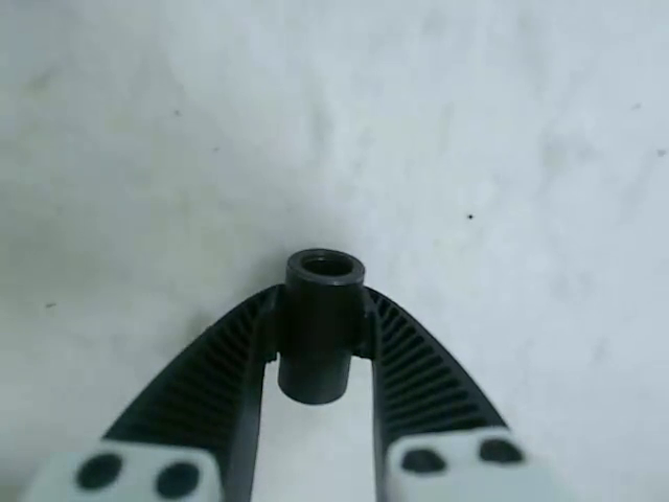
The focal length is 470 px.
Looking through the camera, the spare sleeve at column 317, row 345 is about 12 cm away.
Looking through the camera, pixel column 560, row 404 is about 16 cm away.
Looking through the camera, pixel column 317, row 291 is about 11 cm away.
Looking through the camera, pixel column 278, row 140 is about 13 cm away.
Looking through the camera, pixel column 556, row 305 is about 15 cm away.
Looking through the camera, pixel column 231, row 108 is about 12 cm away.
